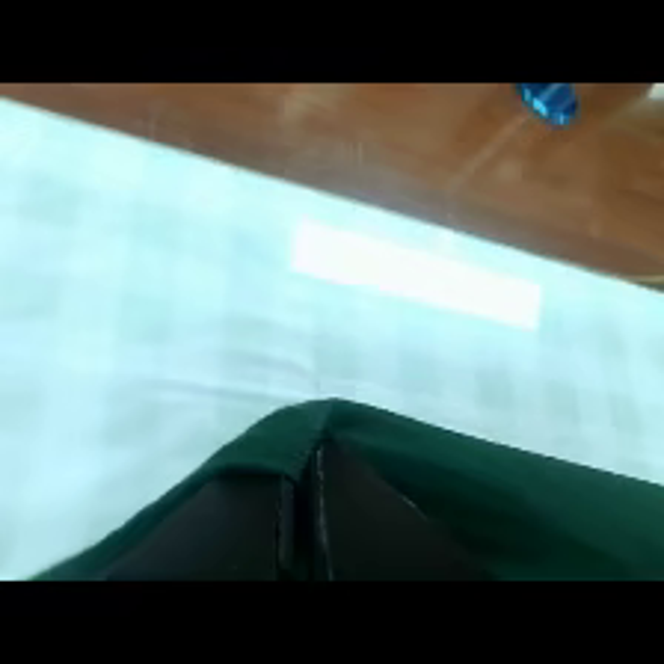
**Which is the closer of the two, the surface at (34,372) or the surface at (140,167)?**
Going with the surface at (34,372).

**Which is the closer of the two, the surface at (194,289) or the surface at (87,428)?**
Going with the surface at (87,428).

**Which is the closer of the two, the surface at (164,455) or the surface at (466,217)?**
Going with the surface at (164,455).

**I want to know how far the surface at (105,220) is from the surface at (466,217).**
About 0.347 metres.

